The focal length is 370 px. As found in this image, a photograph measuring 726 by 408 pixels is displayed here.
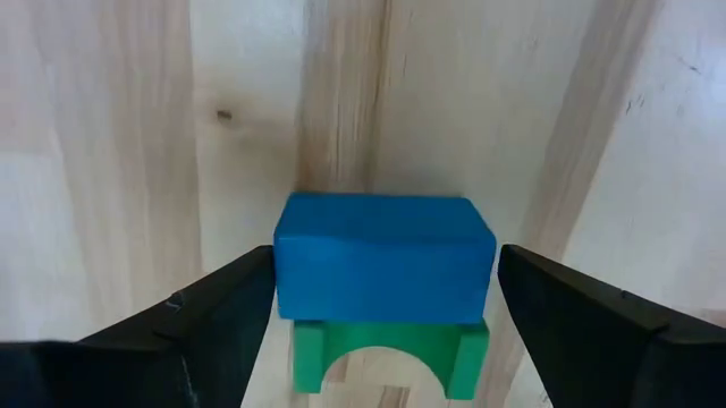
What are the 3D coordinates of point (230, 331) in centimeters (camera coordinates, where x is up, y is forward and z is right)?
(-2.7, 7.5, -2.7)

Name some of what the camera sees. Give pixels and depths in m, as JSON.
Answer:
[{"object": "blue block", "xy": [383, 258], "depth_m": 0.098}, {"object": "green arch block", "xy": [470, 360], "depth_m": 0.115}]

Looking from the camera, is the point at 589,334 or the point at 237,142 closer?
the point at 589,334

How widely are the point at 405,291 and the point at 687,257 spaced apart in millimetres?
116

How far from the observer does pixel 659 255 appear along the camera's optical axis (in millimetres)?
136

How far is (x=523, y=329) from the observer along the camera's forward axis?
0.095 m

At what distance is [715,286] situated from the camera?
0.466ft

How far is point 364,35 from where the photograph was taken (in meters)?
0.106

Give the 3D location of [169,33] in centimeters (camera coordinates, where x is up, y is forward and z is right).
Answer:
(4.8, 10.5, -5.5)

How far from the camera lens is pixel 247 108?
4.45 inches

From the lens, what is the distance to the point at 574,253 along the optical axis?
135mm

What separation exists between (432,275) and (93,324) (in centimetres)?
13.6

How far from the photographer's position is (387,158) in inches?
4.72

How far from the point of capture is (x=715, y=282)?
0.464 feet

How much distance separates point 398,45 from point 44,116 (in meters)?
0.111

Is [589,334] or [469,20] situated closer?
[589,334]

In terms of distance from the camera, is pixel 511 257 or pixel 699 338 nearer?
pixel 699 338

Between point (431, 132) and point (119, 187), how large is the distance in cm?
10.5
